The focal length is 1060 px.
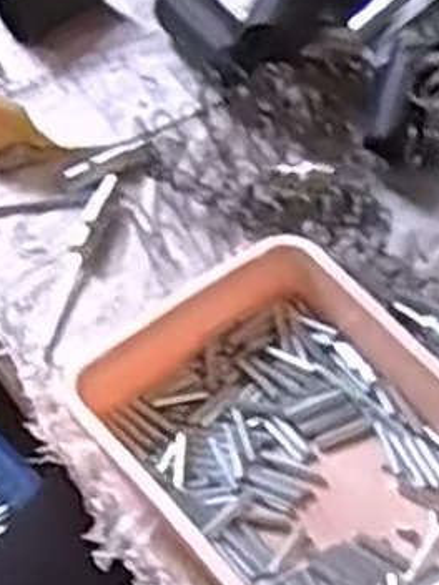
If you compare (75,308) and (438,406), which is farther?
(75,308)

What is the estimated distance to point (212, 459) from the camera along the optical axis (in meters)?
0.475

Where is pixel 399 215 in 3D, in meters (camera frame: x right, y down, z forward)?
(0.096, -0.041, 0.569)

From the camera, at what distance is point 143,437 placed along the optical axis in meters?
0.482

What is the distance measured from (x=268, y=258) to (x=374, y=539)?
0.142m

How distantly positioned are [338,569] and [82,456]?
126 millimetres

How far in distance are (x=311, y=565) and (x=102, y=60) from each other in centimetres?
33.5

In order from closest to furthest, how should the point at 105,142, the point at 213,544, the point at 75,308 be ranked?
the point at 213,544 < the point at 75,308 < the point at 105,142

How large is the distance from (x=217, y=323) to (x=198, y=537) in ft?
0.346

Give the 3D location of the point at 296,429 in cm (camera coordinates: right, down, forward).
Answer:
(3.5, 6.3, 48.6)

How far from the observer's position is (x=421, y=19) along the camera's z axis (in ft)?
2.021

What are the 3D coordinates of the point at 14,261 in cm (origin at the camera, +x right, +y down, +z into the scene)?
(-10.3, -1.4, 55.5)

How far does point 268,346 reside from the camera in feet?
1.667

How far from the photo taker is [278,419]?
489mm

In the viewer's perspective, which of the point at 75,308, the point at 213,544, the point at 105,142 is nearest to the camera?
the point at 213,544

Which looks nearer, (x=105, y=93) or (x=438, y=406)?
(x=438, y=406)

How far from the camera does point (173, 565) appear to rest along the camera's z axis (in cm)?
45.0

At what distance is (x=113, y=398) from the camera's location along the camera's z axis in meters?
0.482

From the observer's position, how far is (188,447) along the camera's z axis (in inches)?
18.97

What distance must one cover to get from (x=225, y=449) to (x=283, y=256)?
0.098m

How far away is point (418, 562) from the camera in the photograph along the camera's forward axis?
441 mm

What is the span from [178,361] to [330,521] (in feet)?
0.341
